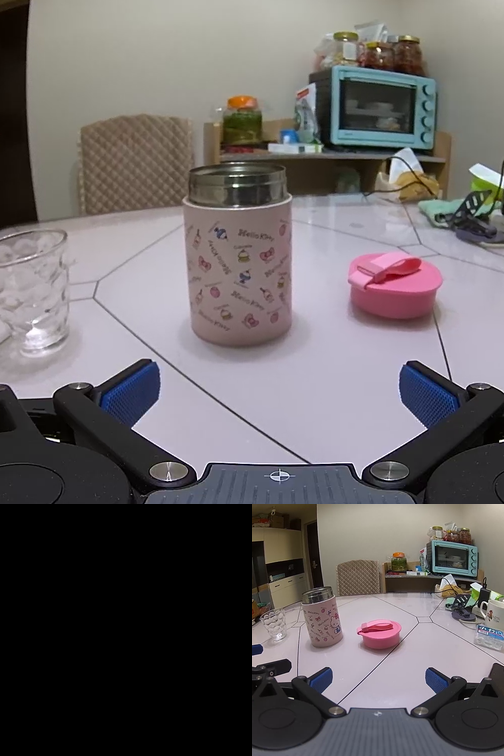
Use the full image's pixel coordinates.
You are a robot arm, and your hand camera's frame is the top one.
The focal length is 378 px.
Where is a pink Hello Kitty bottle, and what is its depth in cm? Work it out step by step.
Position in the image: (238, 262)
Endpoints: (185, 255), (291, 253)
Span in pixels = sqrt((291 - 185)**2 + (255 - 253)**2) = 106 px
Real span ~ 8.1 cm
Distance = focal length * real span / span in pixels = 378 * 8.1 / 106 = 28.9 cm
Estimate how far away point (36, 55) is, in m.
1.09
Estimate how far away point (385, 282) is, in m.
0.32
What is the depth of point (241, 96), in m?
1.29
